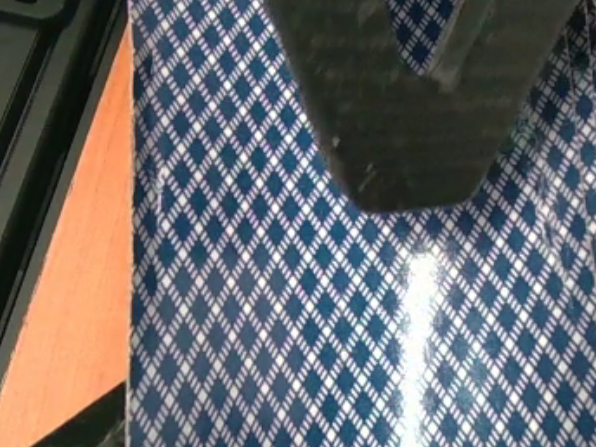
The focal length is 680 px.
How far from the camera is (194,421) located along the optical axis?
0.076m

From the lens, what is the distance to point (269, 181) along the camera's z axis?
3.28 inches

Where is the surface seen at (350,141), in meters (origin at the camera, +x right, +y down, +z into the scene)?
(0.005, -0.008, 0.068)

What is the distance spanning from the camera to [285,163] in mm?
84

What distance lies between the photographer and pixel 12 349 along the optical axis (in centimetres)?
29.9

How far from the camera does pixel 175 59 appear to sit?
8.5 centimetres

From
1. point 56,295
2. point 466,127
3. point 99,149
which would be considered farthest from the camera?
point 99,149

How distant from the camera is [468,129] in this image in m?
0.069

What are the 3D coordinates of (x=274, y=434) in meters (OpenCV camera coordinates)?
(-0.002, 0.023, 0.077)

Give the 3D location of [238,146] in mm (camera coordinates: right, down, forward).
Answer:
(-7, -10, 84)

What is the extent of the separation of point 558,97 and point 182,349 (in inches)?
2.15

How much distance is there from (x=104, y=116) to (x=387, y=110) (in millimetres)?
280

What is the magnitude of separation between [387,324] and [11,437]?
0.802 feet

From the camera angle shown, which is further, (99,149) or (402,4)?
(99,149)

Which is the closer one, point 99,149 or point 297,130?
point 297,130

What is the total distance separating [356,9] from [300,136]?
0.026 m

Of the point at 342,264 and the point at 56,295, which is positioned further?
the point at 56,295

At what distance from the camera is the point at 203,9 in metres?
0.085

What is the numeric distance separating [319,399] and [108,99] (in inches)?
10.95

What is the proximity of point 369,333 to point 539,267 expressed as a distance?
0.071 ft

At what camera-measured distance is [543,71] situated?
0.083m

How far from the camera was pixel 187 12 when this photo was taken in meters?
0.085

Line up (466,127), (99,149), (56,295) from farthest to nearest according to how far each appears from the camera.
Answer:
(99,149) → (56,295) → (466,127)
